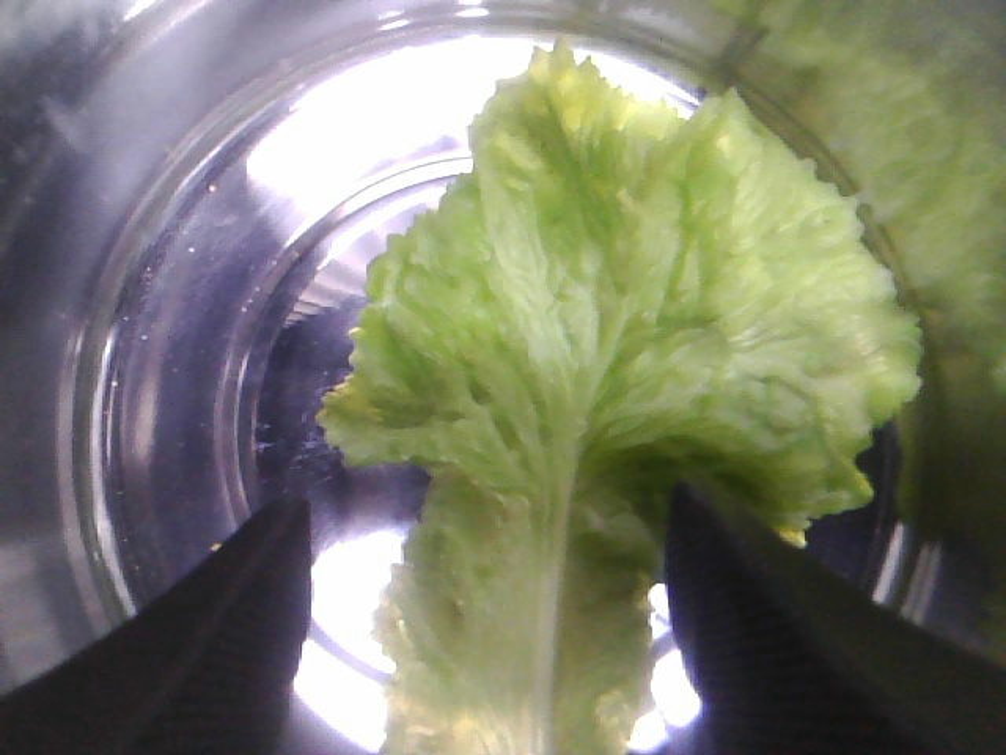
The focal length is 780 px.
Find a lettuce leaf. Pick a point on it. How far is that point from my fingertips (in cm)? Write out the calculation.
Where the fingertips would meet: at (486, 537), depth ≈ 12.0 cm
Lettuce leaf: at (627, 348), depth ≈ 12.5 cm
Forward = object depth − fingertip depth = 12.5 − 12.0 = 0.5 cm
Right of the fingertips ≈ 2.3 cm
Down from the fingertips ≈ -2.9 cm
Straight-line distance = √(forward² + right² + down²) = √(0.5² + 2.3² + (-2.9)²) = 3.7 cm
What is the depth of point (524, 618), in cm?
12.5
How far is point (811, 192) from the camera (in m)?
0.129
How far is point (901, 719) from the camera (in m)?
0.061
